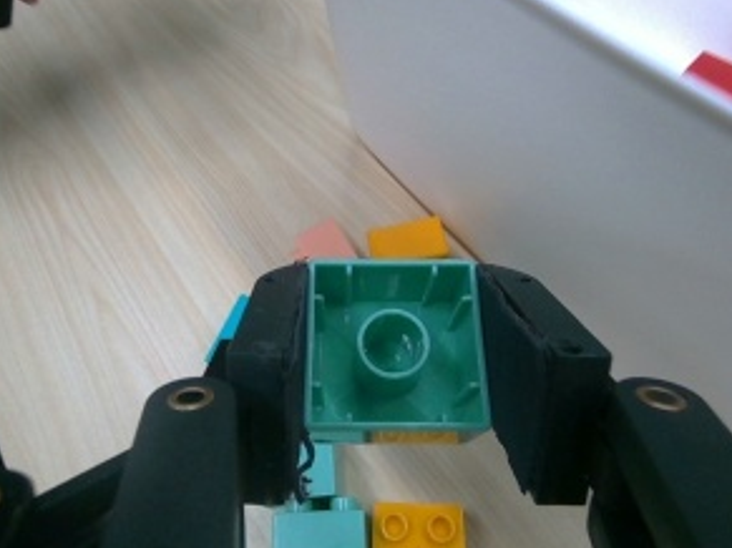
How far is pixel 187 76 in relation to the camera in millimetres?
332

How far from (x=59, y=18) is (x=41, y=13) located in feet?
0.058

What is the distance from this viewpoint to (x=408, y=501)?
0.211 metres

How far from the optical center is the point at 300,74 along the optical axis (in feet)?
1.058

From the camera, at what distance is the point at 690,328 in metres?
0.151

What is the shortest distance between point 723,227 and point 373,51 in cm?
13.4

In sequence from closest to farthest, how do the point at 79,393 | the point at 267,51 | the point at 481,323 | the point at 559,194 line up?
the point at 481,323 < the point at 559,194 < the point at 79,393 < the point at 267,51

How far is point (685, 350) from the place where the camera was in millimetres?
161

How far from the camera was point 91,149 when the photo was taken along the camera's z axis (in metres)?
0.312

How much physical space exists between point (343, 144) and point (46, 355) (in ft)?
0.597

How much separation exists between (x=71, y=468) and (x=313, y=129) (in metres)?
0.204

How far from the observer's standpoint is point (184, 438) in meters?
0.060

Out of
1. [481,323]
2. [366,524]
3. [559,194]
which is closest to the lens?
[481,323]

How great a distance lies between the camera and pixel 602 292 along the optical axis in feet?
0.578

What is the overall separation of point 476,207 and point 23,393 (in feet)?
0.717

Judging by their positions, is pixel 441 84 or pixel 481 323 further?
pixel 441 84

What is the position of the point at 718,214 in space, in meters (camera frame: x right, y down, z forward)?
(0.074, -0.013, 0.118)

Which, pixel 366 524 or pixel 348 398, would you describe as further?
pixel 366 524

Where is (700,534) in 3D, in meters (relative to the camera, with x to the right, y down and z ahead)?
(0.030, 0.023, 0.050)

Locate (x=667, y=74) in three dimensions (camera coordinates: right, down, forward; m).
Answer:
(0.057, -0.038, 0.106)

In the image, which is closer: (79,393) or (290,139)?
(79,393)

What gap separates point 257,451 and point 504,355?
0.040 metres

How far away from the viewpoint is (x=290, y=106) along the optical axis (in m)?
0.311
